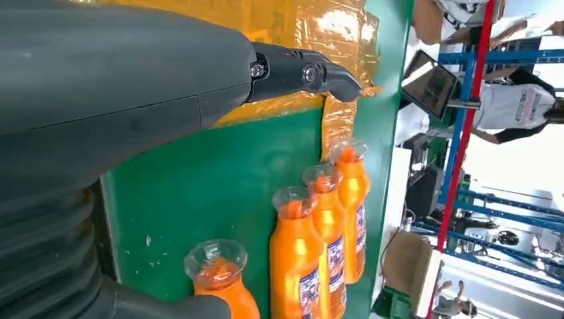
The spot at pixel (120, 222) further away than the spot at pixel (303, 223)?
No
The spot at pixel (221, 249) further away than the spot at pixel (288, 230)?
No
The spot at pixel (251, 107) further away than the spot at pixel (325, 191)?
No
